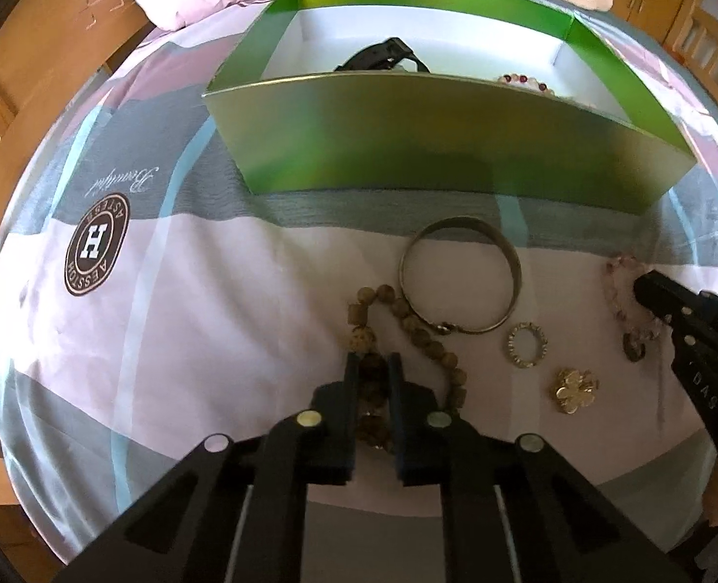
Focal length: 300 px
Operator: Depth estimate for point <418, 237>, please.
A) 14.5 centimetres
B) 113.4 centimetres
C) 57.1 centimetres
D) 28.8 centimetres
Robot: A) 14.5 centimetres
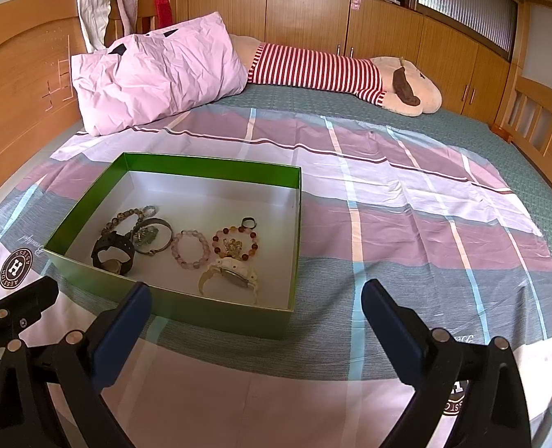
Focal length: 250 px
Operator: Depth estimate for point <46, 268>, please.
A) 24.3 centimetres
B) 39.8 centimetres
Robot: A) 24.3 centimetres
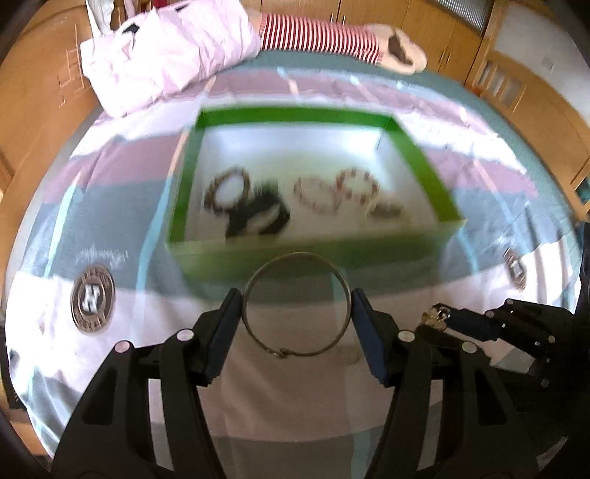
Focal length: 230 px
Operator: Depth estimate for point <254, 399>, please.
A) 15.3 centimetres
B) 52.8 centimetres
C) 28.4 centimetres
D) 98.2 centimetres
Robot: A) 15.3 centimetres
